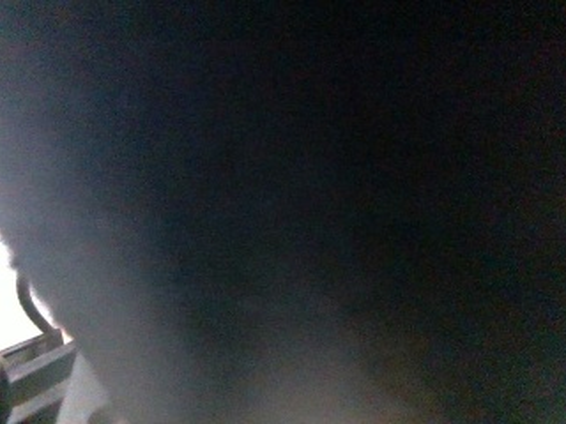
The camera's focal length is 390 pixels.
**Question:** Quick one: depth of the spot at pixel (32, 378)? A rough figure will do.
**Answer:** 7 cm.

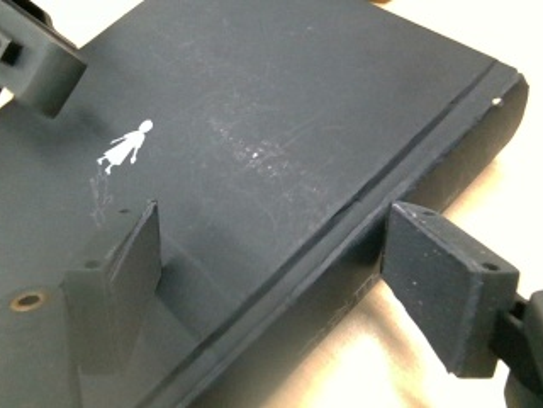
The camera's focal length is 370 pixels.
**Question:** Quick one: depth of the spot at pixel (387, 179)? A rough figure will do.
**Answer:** 12 cm.

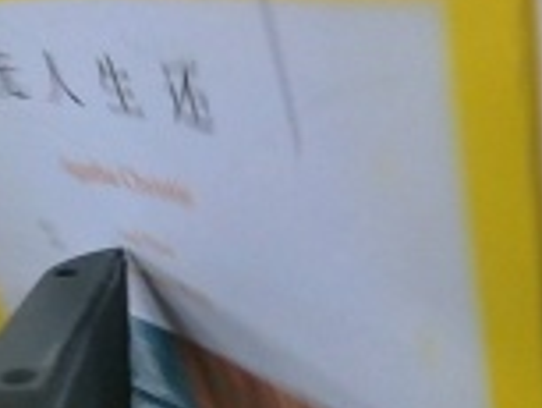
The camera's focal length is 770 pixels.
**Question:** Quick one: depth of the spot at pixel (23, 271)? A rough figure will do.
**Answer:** 15 cm.

